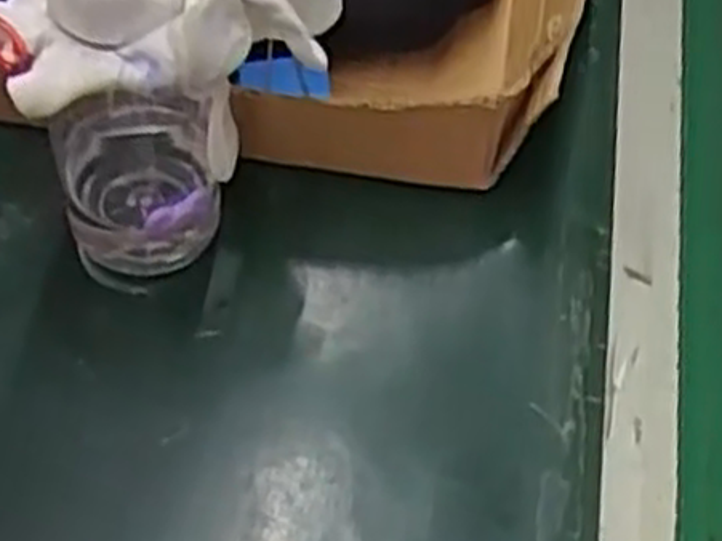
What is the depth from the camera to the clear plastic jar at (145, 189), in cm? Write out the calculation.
Opposite edges: (134, 92), (134, 289)
Real size parallel to the image plane ~ 7.9 cm
Size in the image = 289 - 92 = 197 px
Focal length ~ 1150 px
Distance from the camera = focal length * real size / size in the image = 1150 * 7.9 / 197 = 46.1 cm
